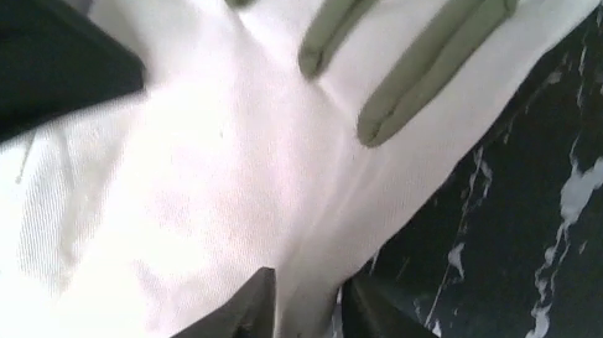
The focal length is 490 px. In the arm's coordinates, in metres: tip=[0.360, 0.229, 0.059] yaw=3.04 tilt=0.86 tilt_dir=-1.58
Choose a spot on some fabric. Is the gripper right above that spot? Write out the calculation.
Fabric: at (107, 228)
Going straight down, the gripper lands at: (314, 273)
Error right in the image ≈ -0.075 m
Error up in the image ≈ 0.013 m
Image right, in the arm's axes = (cos(yaw), sin(yaw)) = (cos(3.04), sin(3.04)) = (-0.995, 0.101)
Image up, in the arm's axes = (-sin(yaw), cos(yaw)) = (-0.101, -0.995)
Move = error right · image right + error up · image up = -0.075 · (-0.995, 0.101) + 0.013 · (-0.101, -0.995) = (0.073, -0.021) m
New position = tip + move = (0.360, 0.229) + (0.073, -0.021) = (0.433, 0.208) m
Distance to move = √(0.073² + (-0.021)²) = 0.076 m
Lined up (within 0.02 m)? 0.076 ≥ 0.02, so no
